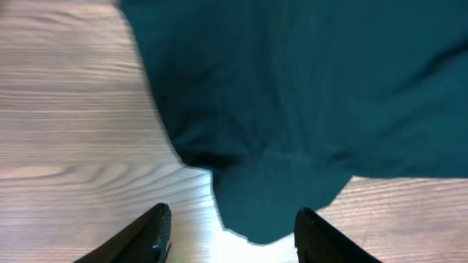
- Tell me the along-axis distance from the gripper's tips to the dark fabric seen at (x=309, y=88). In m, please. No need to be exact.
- Only counting the approach direction, the dark fabric seen at (x=309, y=88) is forward of the fingertip plane by 0.16 m.
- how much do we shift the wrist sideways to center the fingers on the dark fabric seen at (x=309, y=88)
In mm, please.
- The side offset from the fingertips to the dark fabric seen at (x=309, y=88) works out to 74 mm to the right.
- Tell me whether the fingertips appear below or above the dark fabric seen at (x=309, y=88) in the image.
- In the image, the fingertips are below the dark fabric seen at (x=309, y=88).
